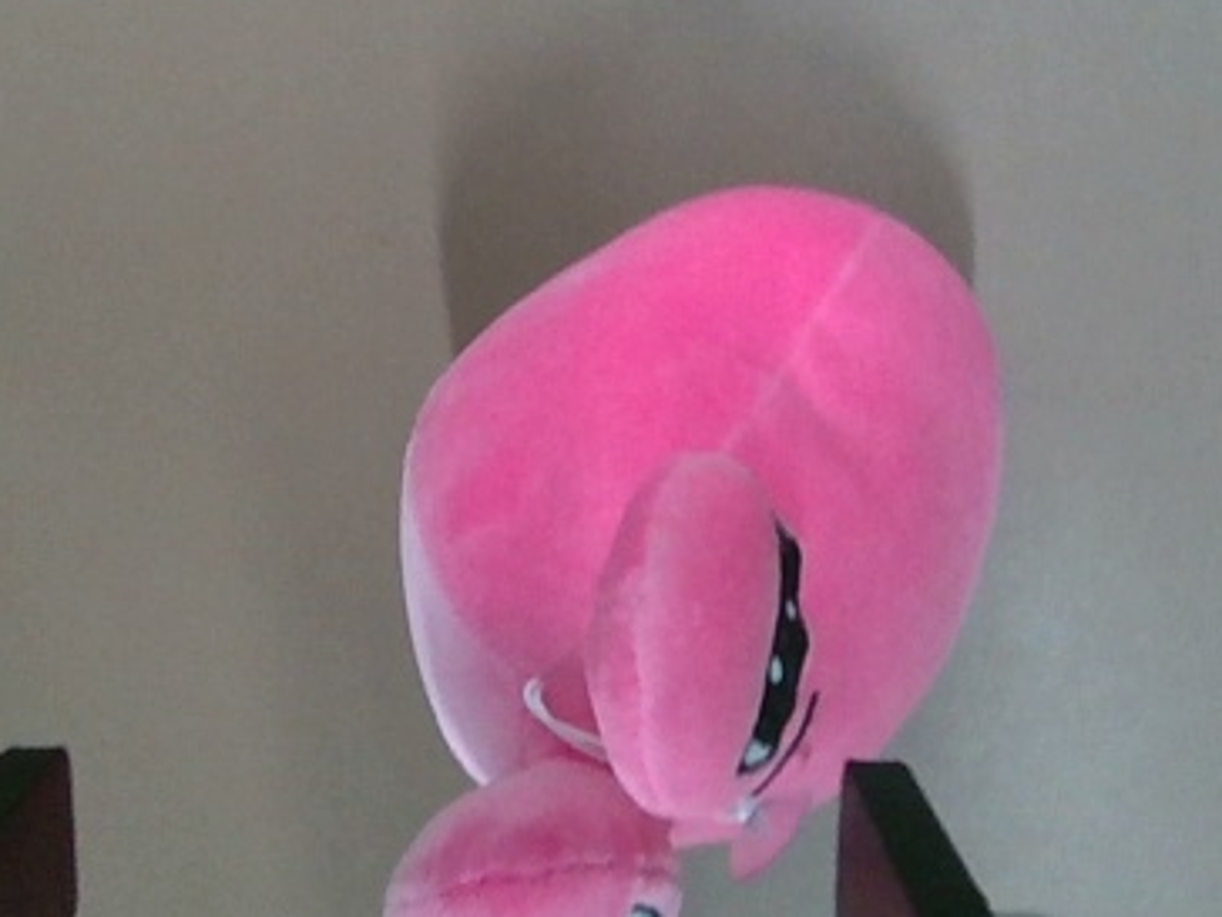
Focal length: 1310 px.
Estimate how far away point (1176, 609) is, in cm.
37.9
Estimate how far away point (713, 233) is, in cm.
29.8
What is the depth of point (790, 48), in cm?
36.3
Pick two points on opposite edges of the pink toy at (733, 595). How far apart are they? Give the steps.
True span ~ 12.9 cm
Endpoints: (408, 584), (965, 604)
Span in pixels = sqrt((965 - 408)**2 + (604 - 584)**2) = 557 px
